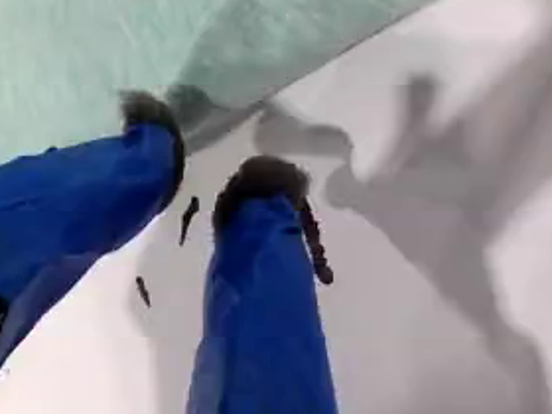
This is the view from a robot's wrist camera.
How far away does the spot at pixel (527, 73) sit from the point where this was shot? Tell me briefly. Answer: 16.8 cm or so.
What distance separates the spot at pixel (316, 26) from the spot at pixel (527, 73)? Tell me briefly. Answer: Straight line: 3.6 cm.
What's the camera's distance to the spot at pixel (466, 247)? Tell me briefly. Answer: Roughly 17.7 cm from the viewpoint.
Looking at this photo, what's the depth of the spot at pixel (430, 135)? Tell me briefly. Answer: 17.7 cm or so.
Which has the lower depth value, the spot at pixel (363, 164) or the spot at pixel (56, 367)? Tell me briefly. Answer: The nearer one is the spot at pixel (363, 164).
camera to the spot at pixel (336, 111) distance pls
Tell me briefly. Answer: 18.3 cm.
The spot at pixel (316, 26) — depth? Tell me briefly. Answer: Around 16.8 cm.
